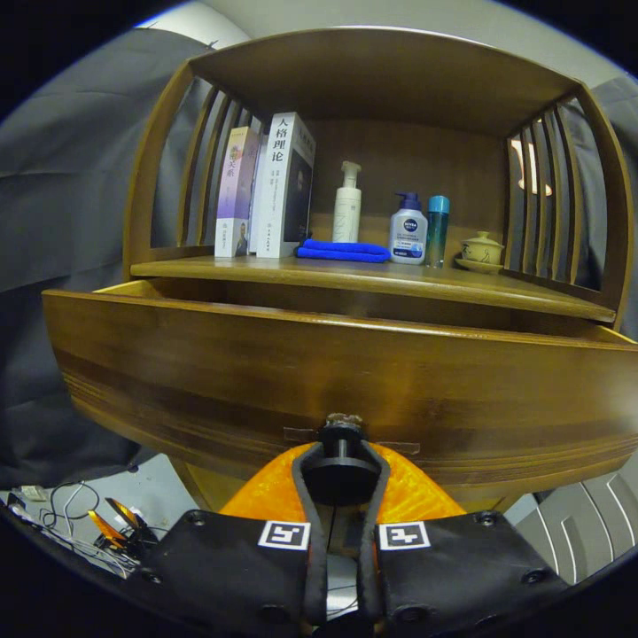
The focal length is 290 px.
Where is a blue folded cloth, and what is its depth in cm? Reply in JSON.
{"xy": [343, 252], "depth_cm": 41.4}
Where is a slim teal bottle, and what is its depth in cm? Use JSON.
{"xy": [437, 230], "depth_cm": 44.8}
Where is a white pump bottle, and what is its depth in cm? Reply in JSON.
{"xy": [347, 204], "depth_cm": 43.9}
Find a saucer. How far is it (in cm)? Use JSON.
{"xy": [477, 266], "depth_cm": 46.2}
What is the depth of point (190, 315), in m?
0.140
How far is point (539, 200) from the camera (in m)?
0.363
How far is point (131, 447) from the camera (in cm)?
72.2
